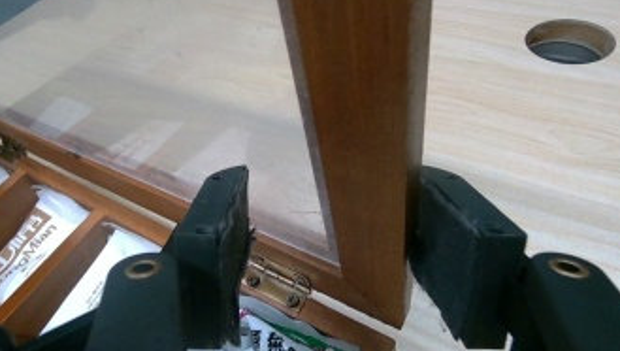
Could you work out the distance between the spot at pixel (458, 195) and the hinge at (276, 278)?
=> 0.08 metres
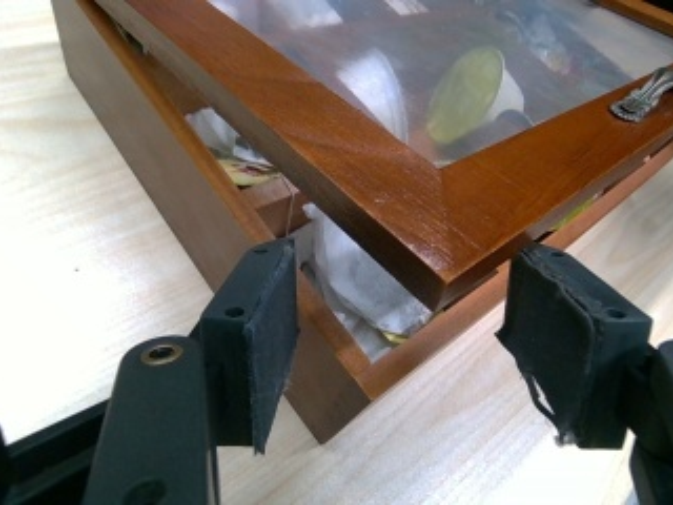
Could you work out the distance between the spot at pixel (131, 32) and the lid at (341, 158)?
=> 0.11 metres
